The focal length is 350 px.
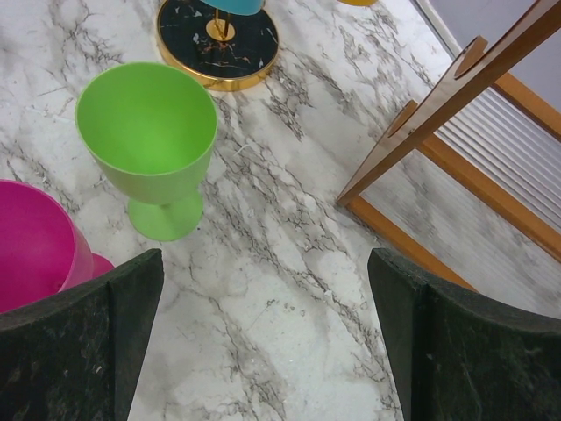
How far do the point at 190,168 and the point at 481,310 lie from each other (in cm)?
17.7

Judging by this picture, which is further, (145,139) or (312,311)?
(312,311)

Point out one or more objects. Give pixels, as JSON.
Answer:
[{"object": "green glass", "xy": [149, 132]}]

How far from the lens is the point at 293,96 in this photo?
0.455m

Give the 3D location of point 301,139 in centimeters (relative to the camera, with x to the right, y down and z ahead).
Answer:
(2.5, -9.1, 43.6)

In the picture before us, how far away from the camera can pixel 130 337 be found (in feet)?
0.373

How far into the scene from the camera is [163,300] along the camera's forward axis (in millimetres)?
335

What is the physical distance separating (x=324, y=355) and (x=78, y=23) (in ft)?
1.564

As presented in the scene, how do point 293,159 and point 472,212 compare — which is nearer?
point 293,159

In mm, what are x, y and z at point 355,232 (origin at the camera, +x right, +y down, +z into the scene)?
(87, 25, 412)

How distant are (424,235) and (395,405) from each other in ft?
0.651

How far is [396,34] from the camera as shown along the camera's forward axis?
549mm

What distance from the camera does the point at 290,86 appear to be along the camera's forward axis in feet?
1.508

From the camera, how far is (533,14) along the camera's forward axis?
0.187m

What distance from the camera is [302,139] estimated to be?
437 millimetres

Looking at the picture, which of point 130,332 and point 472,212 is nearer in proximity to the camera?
point 130,332

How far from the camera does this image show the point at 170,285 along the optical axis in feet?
1.119

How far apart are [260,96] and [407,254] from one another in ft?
0.872
